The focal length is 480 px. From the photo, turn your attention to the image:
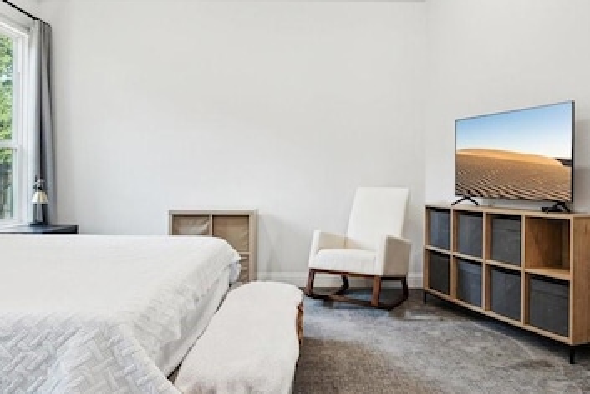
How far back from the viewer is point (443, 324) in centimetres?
331

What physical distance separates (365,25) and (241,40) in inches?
45.4

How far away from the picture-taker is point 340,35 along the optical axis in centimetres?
435

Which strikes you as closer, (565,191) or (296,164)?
(565,191)

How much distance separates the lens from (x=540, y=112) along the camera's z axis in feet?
9.80

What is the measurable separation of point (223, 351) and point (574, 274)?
79.2 inches

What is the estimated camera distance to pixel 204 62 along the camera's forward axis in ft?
14.4

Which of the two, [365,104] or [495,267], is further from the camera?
[365,104]

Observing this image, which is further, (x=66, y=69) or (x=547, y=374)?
(x=66, y=69)

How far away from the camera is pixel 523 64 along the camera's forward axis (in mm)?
3325

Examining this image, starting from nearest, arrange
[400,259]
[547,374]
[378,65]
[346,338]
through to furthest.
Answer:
[547,374] < [346,338] < [400,259] < [378,65]

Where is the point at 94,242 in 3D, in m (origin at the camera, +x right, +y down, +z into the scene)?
(-1.01, 0.22, 2.50)

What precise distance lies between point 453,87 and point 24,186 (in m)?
3.82

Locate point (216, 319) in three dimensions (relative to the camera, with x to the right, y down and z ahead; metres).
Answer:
(-0.32, 0.49, 2.02)

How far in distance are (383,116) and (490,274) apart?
1.80 meters

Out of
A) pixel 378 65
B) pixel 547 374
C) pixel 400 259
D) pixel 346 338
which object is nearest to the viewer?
pixel 547 374

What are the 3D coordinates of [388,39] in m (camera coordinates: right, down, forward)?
(0.87, -1.47, 4.35)

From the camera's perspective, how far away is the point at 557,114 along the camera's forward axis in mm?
2869

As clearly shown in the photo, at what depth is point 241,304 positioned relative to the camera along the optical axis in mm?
2226

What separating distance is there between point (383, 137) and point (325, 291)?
1481 mm

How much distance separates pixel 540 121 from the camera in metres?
2.99

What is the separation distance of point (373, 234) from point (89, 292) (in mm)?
2891

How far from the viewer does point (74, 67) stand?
14.4ft
